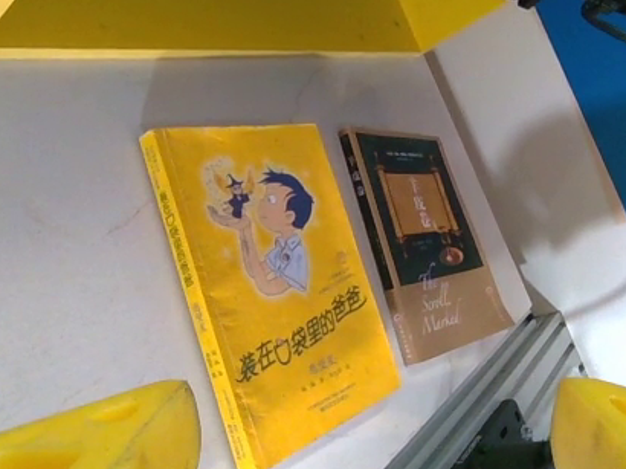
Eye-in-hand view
> The yellow book near <267, 261> is how far from the camera, in centimeters? Round it. Digits only.
39
> How long do you think the yellow book near <267, 261> is, in centimeters? Round it. Digits only.
21
> What's the 3D distance the slanting book near <437, 281> to the yellow book near <267, 261>, in centimeters? Round it. Digits only.
20
> depth of the slanting book near <437, 281>
Use centimeters. Round it. Digits only.
54
